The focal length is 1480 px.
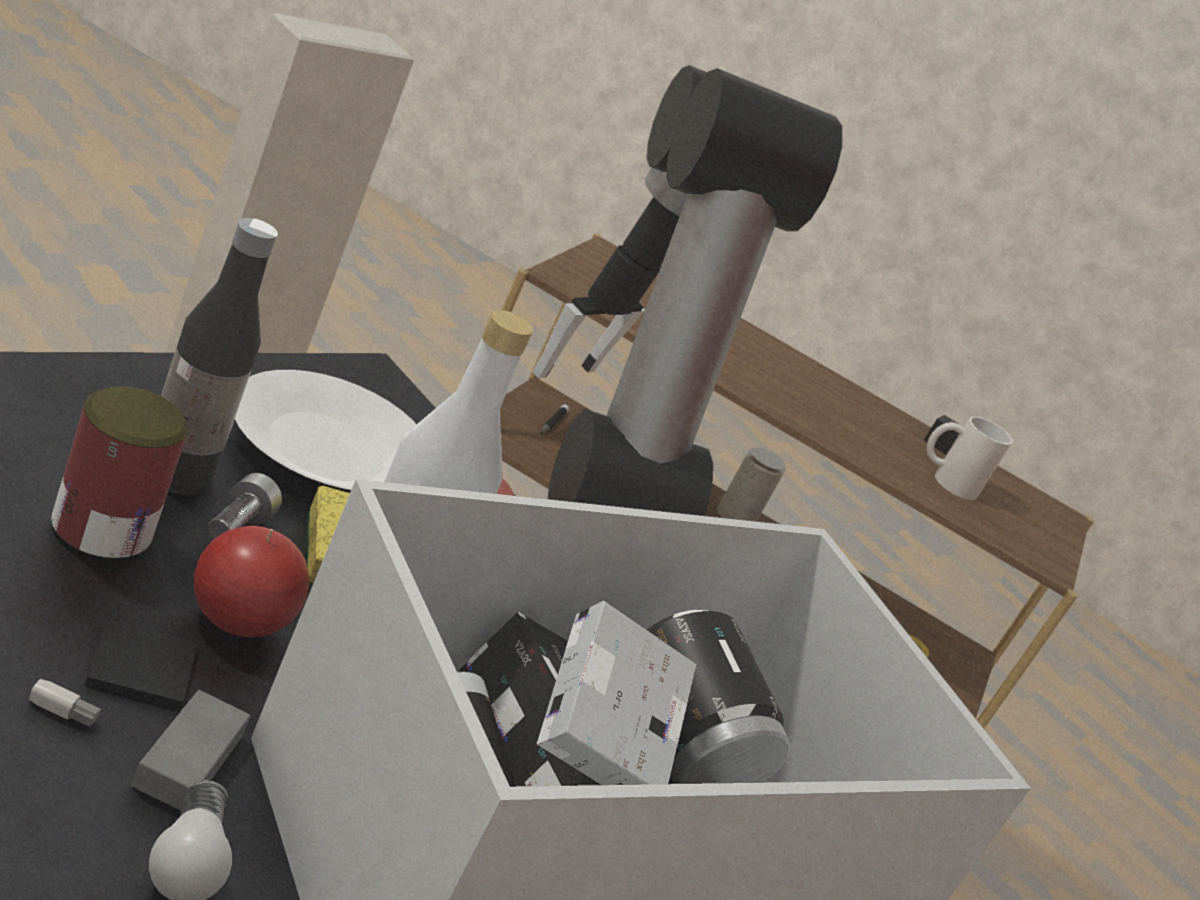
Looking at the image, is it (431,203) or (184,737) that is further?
(431,203)

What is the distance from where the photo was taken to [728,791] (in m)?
0.797

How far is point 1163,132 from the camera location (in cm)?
361.5

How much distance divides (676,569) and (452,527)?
0.189 metres

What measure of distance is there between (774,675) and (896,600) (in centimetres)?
129.6

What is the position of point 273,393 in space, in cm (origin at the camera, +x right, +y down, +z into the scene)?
(-30.0, -5.2, 136.0)

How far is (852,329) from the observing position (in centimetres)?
405.6

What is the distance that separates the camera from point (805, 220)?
1.102 metres

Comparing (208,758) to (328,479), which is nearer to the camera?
(208,758)

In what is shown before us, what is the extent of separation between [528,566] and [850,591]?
24.0 cm

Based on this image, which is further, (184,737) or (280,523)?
(280,523)

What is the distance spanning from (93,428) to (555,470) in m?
0.348

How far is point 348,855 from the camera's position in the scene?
2.801 feet

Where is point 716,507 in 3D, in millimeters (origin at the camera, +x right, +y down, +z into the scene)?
(188, 93, 2387)

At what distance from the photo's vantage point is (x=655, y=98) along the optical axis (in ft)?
13.332

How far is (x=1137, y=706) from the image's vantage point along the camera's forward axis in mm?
3683

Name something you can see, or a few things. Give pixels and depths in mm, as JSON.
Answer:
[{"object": "can", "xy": [118, 472], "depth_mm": 1051}, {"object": "bulb", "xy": [194, 847], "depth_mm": 846}]

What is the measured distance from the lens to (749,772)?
3.139 feet
